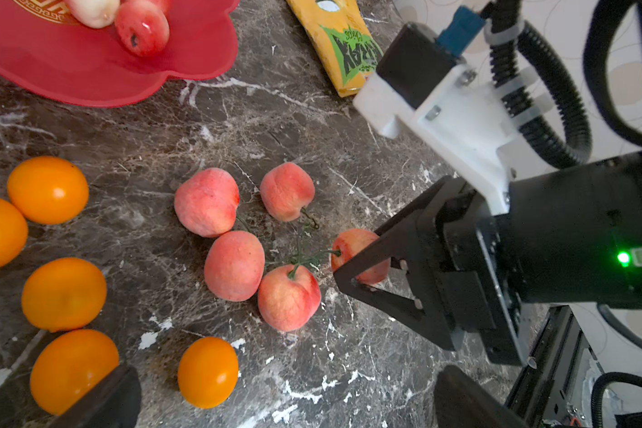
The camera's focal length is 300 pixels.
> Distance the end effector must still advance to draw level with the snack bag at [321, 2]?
Around 41 centimetres
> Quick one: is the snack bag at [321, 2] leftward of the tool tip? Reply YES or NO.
NO
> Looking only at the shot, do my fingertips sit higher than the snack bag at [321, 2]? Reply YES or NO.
NO
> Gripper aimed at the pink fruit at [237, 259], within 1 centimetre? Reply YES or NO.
NO
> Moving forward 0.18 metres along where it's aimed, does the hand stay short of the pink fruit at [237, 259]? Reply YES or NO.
NO
